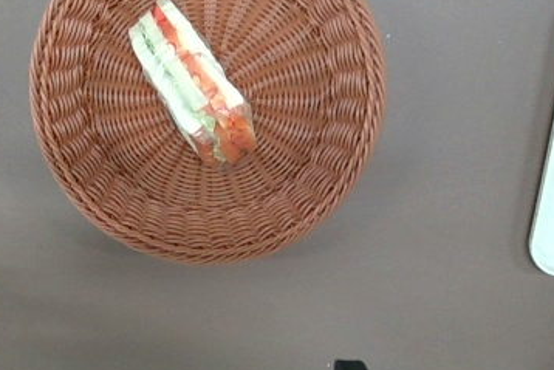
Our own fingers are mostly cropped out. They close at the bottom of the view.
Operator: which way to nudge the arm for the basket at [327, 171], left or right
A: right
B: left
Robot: A
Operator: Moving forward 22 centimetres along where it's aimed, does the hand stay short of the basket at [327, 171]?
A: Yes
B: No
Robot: A
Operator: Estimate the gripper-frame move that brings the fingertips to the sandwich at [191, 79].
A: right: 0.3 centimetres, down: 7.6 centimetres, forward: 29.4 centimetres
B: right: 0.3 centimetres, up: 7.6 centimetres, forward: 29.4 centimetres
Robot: B
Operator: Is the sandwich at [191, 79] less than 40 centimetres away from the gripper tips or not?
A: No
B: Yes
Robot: B
